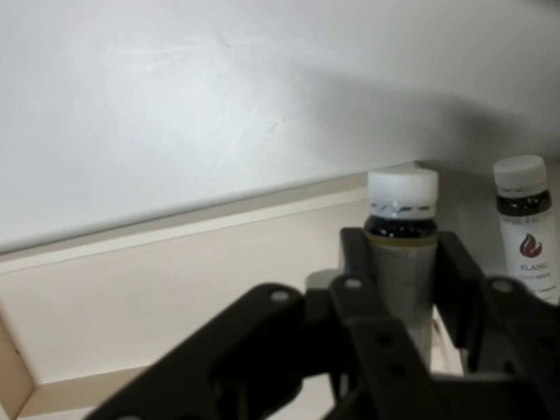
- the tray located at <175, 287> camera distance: 0.287 m
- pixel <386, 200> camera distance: 0.168 m
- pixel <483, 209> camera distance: 0.250 m
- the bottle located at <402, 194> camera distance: 0.167 m
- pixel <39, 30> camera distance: 0.250 m
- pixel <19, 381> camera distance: 0.318 m
